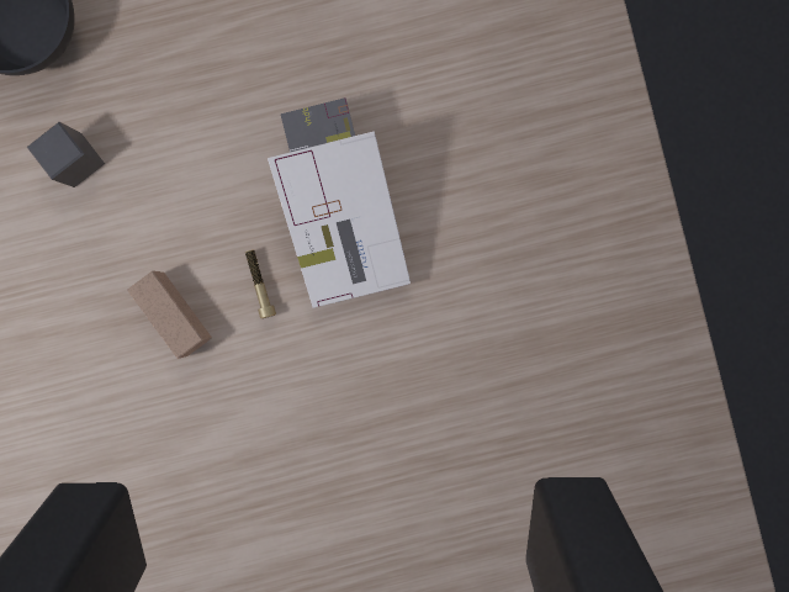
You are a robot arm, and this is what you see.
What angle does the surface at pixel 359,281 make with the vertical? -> 71°
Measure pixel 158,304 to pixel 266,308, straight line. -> 7.8 cm
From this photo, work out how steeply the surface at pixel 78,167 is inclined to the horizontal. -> 89°
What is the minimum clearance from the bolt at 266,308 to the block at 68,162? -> 13.0 cm
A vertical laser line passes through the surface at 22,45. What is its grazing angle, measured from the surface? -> 90°
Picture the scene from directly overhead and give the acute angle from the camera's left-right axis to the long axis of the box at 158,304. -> 53°
